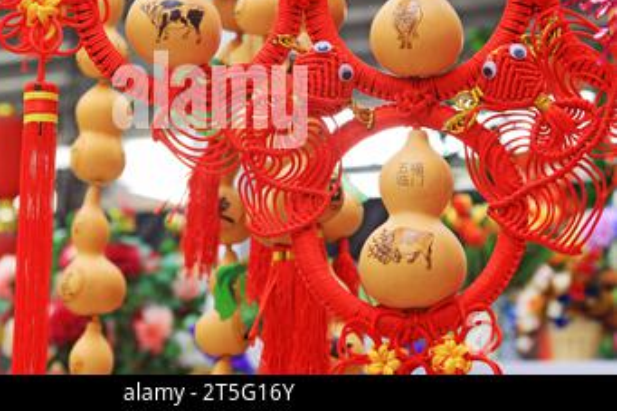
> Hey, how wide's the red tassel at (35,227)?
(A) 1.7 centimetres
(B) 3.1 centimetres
A
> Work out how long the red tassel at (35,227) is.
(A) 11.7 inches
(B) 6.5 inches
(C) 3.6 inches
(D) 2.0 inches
B
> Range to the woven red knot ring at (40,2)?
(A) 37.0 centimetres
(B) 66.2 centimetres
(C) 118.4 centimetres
C
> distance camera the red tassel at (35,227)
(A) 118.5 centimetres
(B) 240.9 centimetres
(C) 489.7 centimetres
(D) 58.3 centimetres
A
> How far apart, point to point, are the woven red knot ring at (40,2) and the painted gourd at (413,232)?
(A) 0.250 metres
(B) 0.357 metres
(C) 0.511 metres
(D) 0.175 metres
A
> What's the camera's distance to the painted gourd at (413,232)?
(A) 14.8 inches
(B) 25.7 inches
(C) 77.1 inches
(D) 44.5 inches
D
